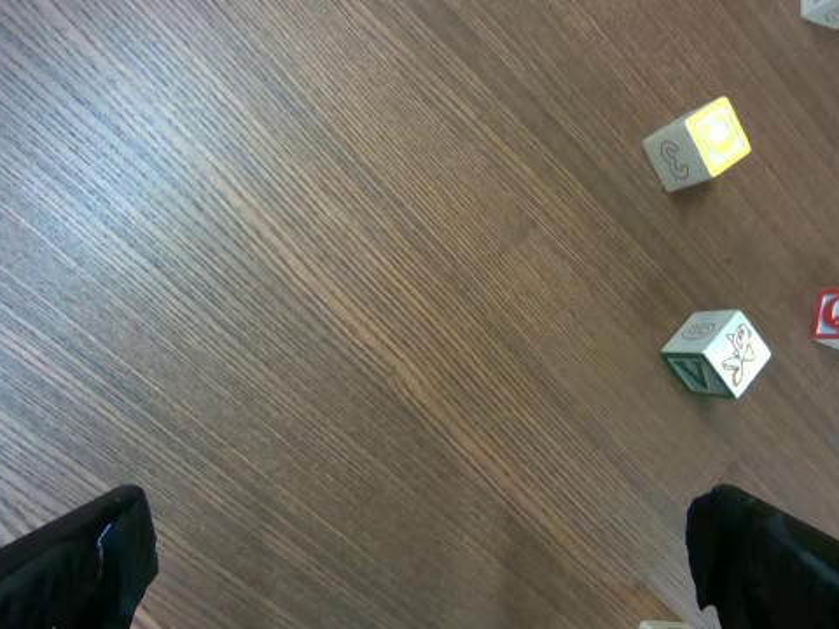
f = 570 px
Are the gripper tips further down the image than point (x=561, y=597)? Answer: No.
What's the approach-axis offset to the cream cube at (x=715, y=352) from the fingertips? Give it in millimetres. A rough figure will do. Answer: 153 millimetres.
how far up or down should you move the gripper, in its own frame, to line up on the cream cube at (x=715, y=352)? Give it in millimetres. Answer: 55 millimetres down.
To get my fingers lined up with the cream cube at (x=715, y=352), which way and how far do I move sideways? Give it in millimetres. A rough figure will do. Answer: 130 millimetres to the right.
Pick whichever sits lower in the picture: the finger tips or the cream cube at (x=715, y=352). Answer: The finger tips.
